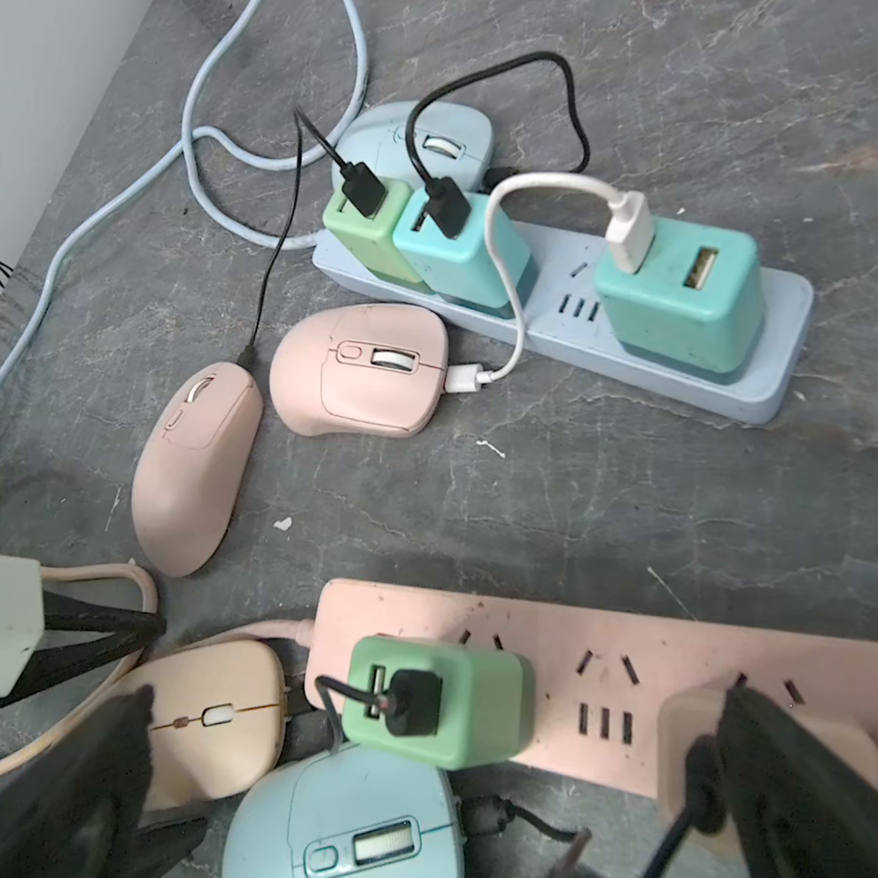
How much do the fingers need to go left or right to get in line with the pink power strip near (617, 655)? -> 5.3 cm to the right.
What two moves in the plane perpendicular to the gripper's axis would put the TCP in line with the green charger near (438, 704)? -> Shift 0.1 cm to the left and 4.8 cm down.
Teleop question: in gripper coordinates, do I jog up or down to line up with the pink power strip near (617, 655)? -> The gripper should go down.
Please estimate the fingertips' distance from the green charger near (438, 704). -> 6.1 cm, roughly.
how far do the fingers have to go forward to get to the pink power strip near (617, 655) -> 6.4 cm or so.
